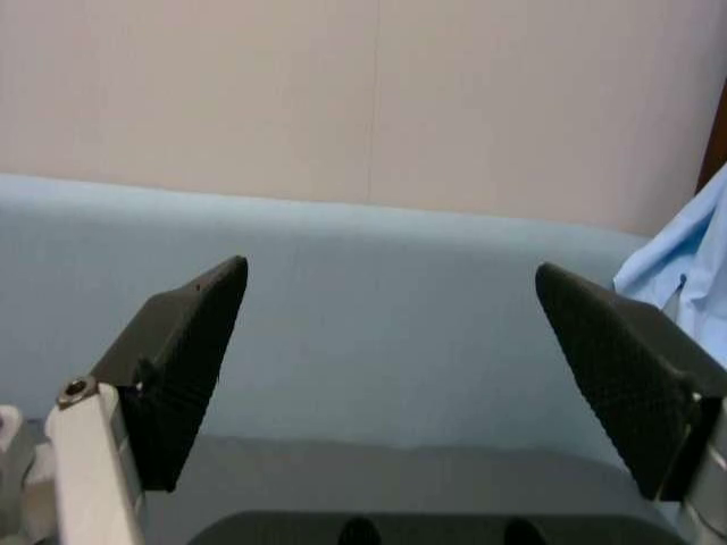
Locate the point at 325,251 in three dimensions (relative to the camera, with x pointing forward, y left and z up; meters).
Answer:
(0.745, 0.070, 0.034)

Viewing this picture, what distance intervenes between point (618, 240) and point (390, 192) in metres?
0.482

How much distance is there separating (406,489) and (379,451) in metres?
0.100

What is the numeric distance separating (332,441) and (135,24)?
28.96 inches

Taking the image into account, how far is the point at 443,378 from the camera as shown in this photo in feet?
2.600

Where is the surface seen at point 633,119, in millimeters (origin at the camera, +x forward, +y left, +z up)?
(737, -551, 234)

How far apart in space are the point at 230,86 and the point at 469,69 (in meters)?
0.466

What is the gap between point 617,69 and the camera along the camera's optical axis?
72.1cm

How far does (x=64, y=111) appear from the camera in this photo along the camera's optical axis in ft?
2.333

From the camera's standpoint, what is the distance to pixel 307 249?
0.743 meters

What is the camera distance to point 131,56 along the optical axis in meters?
0.696

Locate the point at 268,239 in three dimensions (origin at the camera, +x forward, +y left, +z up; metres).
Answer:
(0.738, 0.183, 0.053)

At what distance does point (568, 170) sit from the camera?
750 mm

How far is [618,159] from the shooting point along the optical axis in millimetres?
749

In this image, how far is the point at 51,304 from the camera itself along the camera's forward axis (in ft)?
2.498

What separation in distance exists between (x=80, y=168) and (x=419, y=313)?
2.356 ft

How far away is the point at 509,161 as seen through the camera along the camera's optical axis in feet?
2.441

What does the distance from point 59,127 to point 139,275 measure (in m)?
0.258
